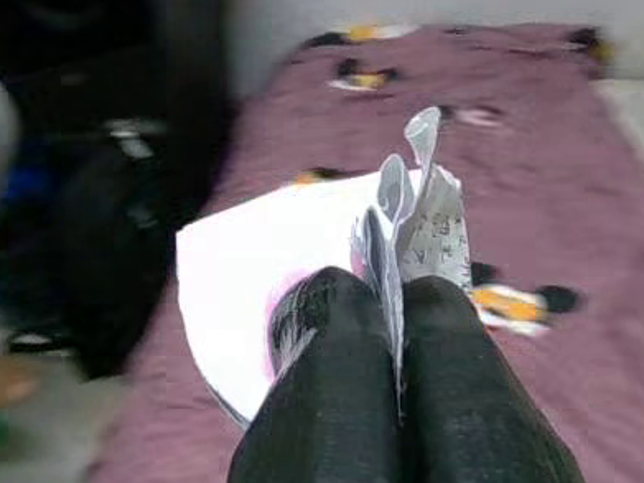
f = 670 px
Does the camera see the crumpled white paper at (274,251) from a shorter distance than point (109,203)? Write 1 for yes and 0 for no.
1

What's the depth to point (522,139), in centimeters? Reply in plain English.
Along the camera's viewing axis, point (522,139) is 100.9 centimeters out.

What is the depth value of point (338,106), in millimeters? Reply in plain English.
The range from the camera to point (338,106) is 1109 millimeters.

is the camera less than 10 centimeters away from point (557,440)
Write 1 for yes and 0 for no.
1

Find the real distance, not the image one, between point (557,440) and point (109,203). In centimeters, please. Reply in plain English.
Straight-line distance, point (557,440) to point (109,203): 104.2 centimeters.

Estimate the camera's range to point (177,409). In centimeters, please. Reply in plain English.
Point (177,409) sits 57.1 centimeters from the camera.

